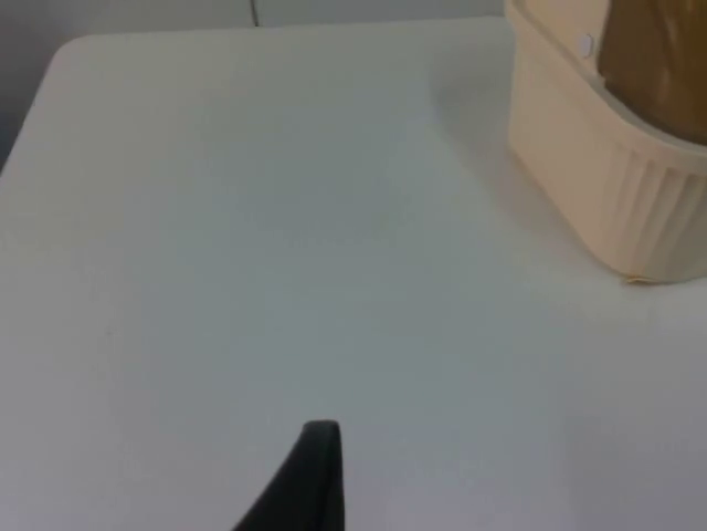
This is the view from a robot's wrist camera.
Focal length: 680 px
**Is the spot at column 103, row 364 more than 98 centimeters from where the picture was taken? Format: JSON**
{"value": false}

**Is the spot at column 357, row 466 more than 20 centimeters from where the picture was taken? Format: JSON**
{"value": true}

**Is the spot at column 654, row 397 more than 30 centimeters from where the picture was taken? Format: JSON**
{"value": true}

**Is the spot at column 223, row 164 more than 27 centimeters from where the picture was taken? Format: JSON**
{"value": true}

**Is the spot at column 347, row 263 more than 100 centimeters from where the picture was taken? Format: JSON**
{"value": false}

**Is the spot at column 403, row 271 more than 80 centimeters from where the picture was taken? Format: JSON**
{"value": false}

